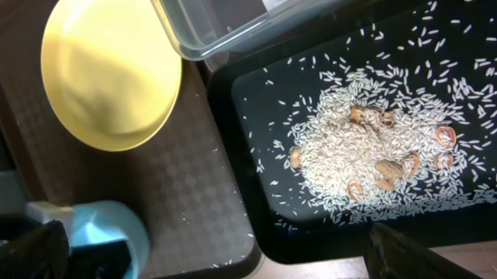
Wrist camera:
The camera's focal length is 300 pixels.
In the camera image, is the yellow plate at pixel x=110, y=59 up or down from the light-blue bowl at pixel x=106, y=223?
up

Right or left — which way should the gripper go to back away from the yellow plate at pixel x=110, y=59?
right

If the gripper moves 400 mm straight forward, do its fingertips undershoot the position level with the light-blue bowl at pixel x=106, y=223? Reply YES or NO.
NO

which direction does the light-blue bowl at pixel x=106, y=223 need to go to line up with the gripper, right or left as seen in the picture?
right

